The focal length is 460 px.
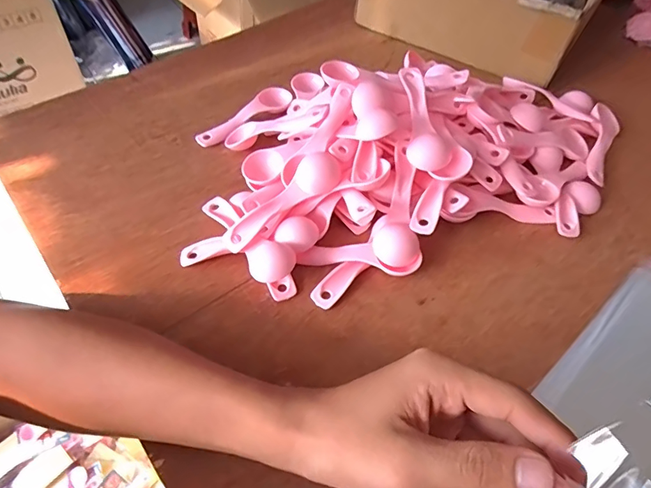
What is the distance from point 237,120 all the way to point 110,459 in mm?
699

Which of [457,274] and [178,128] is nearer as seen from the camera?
[457,274]

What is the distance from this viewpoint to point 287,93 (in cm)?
50.5

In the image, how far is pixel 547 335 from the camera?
0.347 metres

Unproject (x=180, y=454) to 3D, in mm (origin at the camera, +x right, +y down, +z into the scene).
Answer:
(-91, 131, 284)

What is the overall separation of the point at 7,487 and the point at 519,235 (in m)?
0.949

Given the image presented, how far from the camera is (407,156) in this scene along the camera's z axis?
38.9 cm

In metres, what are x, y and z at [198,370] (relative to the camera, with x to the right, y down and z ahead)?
(-0.072, 0.071, 0.256)

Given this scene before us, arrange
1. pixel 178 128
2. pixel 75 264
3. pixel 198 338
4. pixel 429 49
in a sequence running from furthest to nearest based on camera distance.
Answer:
pixel 429 49 → pixel 178 128 → pixel 75 264 → pixel 198 338

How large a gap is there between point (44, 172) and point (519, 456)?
45.6 centimetres

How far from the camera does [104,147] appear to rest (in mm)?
452

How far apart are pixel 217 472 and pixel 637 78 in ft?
2.122

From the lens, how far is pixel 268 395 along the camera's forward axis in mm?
243

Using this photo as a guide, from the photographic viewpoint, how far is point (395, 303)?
355 mm

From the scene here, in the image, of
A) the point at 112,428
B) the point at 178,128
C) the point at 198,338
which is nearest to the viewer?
the point at 112,428

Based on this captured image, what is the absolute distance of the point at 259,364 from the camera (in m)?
0.320

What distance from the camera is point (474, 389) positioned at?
0.209 m

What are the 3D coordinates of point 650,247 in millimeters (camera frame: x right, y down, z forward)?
(277, 3, 405)

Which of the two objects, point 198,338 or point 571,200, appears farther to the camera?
point 571,200

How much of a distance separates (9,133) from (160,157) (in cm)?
17.2

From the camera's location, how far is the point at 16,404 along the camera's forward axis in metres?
0.259

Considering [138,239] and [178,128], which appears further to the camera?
[178,128]

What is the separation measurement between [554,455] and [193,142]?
1.315 ft
